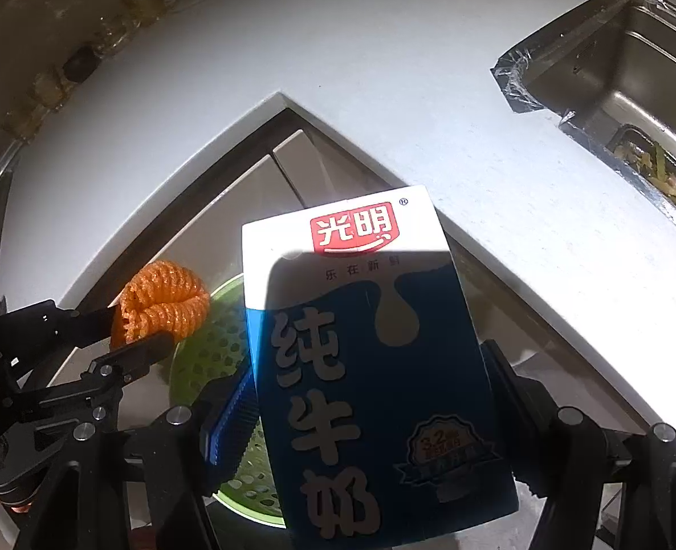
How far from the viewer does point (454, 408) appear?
0.264 feet

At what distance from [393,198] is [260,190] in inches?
9.30

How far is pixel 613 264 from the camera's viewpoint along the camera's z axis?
5.10 inches

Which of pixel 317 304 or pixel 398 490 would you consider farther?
pixel 317 304

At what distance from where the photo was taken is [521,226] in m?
0.150

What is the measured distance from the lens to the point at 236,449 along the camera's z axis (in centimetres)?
8.2

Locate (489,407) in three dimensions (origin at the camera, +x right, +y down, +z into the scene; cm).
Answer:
(3.8, 3.4, 7.9)

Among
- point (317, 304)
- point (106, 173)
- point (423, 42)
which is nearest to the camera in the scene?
point (317, 304)

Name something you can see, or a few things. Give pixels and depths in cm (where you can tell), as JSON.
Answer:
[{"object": "bin", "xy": [203, 354], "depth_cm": 38.6}, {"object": "net", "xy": [161, 303]}, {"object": "steel sink", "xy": [659, 97]}]

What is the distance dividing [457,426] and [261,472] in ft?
1.232

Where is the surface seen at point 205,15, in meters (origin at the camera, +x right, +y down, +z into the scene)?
(-0.210, -0.376, 0.387)

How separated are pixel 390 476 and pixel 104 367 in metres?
0.148

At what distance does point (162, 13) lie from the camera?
472 millimetres

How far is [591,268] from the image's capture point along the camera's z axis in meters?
0.133

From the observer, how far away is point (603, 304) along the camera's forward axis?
0.125 m

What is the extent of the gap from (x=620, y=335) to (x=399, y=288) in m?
0.114

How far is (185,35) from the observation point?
1.207 feet

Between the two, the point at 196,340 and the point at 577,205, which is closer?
the point at 577,205
